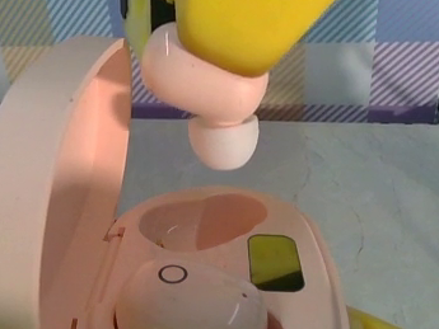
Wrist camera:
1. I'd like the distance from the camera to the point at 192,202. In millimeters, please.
The camera is 98 mm from the point at 192,202.
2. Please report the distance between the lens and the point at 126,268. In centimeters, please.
Looks like 7.7 cm.
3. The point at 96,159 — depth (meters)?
The depth is 0.092 m.
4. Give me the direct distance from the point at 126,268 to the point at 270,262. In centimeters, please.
roughly 2.3 cm
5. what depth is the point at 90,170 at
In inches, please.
It's 3.6 in away.
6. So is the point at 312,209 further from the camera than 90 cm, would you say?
No
